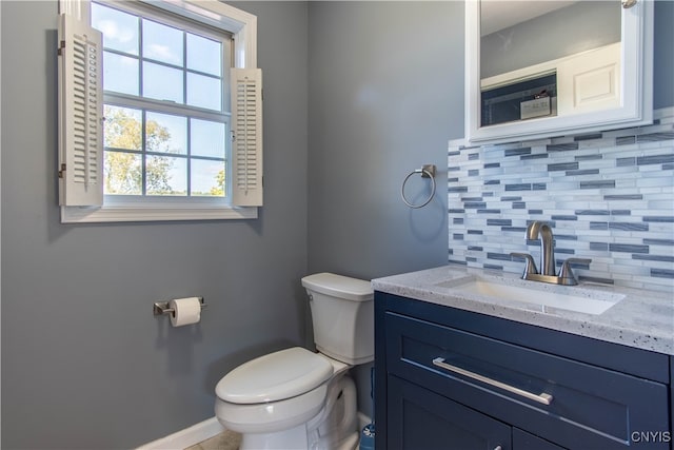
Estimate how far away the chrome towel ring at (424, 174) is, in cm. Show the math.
Endpoints: (422, 165), (422, 208)
Actual size ≈ 17.9 cm
Size in the image = 208 - 165 = 43 px
Focal length ≈ 350 px
Depth = focal length * actual size / size in the image = 350 * 17.9 / 43 = 145.7 cm
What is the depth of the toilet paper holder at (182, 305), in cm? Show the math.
Endpoints: (153, 312), (206, 304)
Actual size ≈ 24.6 cm
Size in the image = sqrt((206 - 153)^2 + (312 - 304)^2) = 54 px
Depth = focal length * actual size / size in the image = 350 * 24.6 / 54 = 159.4 cm
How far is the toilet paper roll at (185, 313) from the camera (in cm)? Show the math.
Endpoints: (169, 308), (202, 308)
Actual size ≈ 15.0 cm
Size in the image = 202 - 169 = 33 px
Depth = focal length * actual size / size in the image = 350 * 15.0 / 33 = 159.1 cm
